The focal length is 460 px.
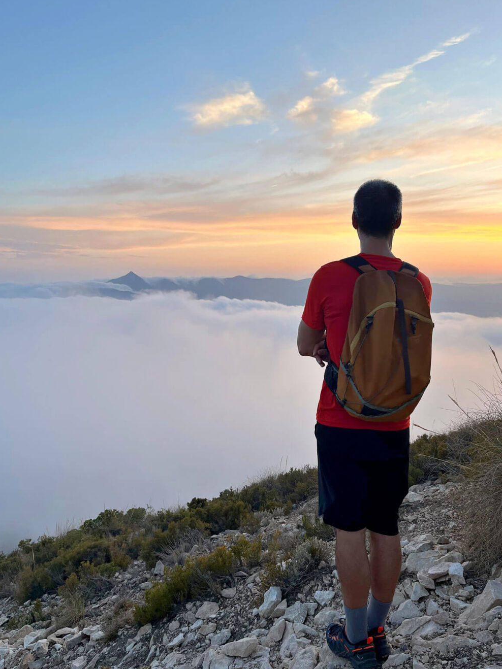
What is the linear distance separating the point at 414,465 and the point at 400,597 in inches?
134

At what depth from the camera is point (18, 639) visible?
5407mm

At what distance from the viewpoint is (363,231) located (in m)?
2.41

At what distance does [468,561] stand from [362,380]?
232 centimetres

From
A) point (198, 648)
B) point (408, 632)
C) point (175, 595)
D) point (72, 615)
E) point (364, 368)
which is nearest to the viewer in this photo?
point (364, 368)

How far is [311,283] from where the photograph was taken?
2.35 meters

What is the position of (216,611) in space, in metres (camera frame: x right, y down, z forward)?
(-0.31, 2.49, 4.13)

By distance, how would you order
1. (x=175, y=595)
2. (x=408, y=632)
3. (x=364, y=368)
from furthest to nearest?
1. (x=175, y=595)
2. (x=408, y=632)
3. (x=364, y=368)

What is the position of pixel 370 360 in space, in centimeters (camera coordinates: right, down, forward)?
(57, 12, 220)

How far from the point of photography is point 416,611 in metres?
3.19

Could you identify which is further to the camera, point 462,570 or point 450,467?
point 450,467

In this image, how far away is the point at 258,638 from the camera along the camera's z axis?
11.4 ft

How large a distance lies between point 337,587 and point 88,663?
242 centimetres

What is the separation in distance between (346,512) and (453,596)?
1.59 m

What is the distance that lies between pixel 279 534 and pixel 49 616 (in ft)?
10.5

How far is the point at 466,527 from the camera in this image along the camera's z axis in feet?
12.1

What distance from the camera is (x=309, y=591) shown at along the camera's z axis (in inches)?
152

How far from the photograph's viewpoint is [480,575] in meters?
3.36

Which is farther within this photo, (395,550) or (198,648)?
(198,648)

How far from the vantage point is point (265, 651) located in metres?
3.29

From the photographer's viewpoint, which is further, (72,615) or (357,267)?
(72,615)

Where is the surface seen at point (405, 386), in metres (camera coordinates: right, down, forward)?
(0.75, 0.25, 2.22)

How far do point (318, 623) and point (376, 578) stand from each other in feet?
4.02
